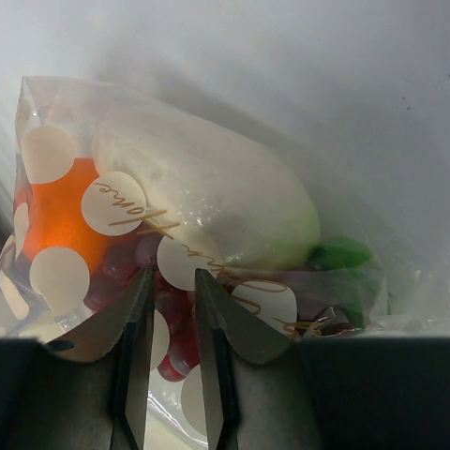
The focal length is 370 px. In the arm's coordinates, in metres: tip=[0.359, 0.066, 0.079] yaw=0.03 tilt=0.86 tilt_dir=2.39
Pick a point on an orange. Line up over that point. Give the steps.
Orange: at (58, 225)
Spot straight below the gripper: (173, 276)
Offset right in the image: about -0.048 m
Offset up in the image: about 0.017 m
Image right, in the arm's axes = (cos(yaw), sin(yaw)) = (cos(0.03), sin(0.03)) = (1.000, 0.030)
Image up, in the arm's axes = (-sin(yaw), cos(yaw)) = (-0.030, 1.000)
Move = offset right * image right + offset up * image up = -0.048 * (1.000, 0.030) + 0.017 * (-0.030, 1.000) = (-0.049, 0.016) m
Target = tip + move = (0.359, 0.066) + (-0.049, 0.016) = (0.310, 0.082) m
Length of the move = sqrt((-0.049)^2 + 0.016^2) = 0.052 m
Lined up already (within 0.02 m)? 0.052 >= 0.02, so no
